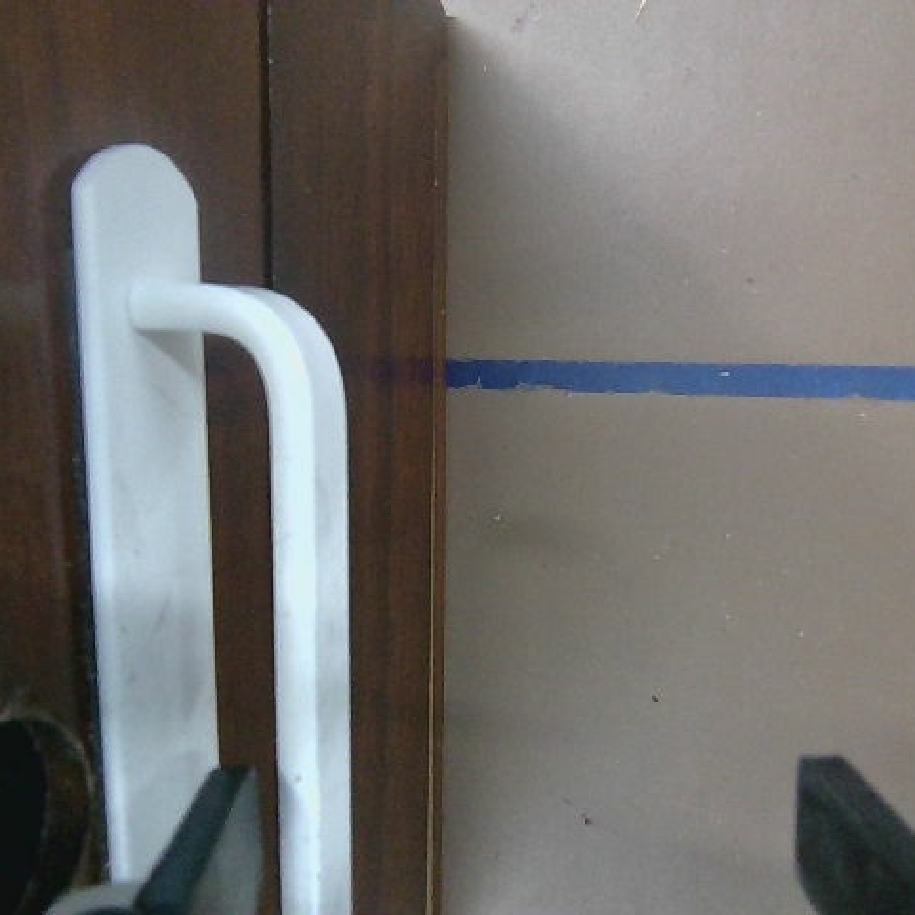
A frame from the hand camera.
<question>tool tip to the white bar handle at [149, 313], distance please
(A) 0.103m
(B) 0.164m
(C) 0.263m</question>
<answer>(A) 0.103m</answer>
